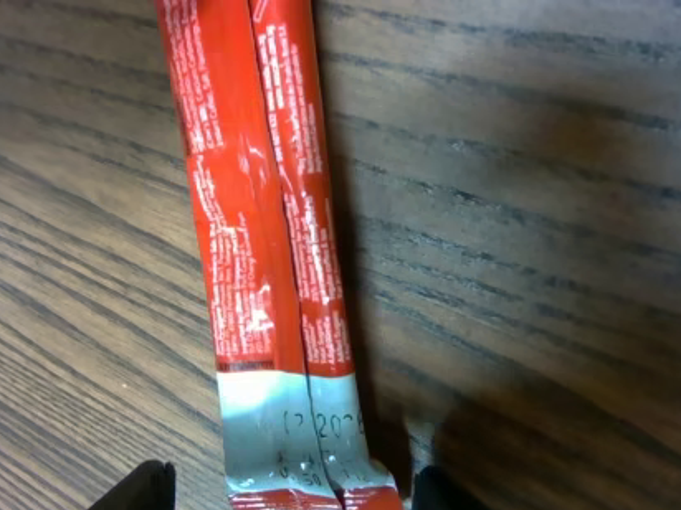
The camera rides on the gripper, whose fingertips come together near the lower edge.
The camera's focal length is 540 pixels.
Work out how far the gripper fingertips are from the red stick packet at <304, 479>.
Approximately 0.3 cm

